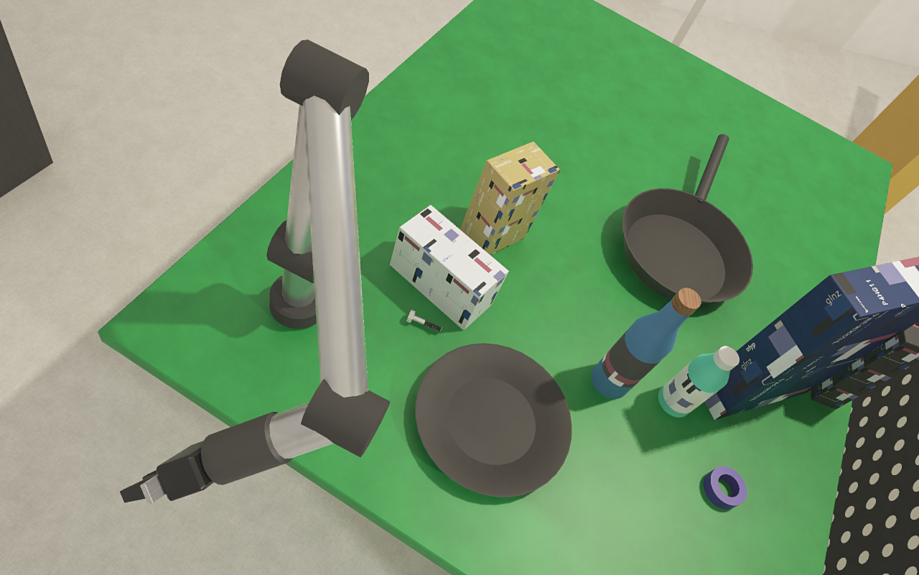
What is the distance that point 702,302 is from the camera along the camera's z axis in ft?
3.56

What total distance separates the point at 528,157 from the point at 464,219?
0.15m

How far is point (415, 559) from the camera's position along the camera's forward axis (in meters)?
1.53

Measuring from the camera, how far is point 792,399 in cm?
105.2

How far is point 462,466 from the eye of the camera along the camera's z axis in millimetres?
850

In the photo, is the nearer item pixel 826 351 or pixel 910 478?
pixel 826 351

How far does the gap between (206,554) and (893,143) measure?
2561 millimetres

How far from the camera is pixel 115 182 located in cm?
190.3

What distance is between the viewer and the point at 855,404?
151.9cm

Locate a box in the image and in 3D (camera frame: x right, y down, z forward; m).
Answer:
(821, 336), at (0.437, 0.059, 0.801)

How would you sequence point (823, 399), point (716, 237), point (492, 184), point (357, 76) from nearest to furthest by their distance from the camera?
point (357, 76) < point (492, 184) < point (823, 399) < point (716, 237)

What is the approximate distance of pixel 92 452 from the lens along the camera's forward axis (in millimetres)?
1496

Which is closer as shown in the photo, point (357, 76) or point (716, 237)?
point (357, 76)

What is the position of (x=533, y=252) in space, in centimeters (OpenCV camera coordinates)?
(12.2, -5.7, 109.3)

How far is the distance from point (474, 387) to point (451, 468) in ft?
0.42

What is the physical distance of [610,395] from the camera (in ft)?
3.17

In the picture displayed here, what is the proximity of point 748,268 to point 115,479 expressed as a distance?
1.38m

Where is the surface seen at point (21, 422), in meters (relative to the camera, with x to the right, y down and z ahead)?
(-0.987, 0.303, 1.495)
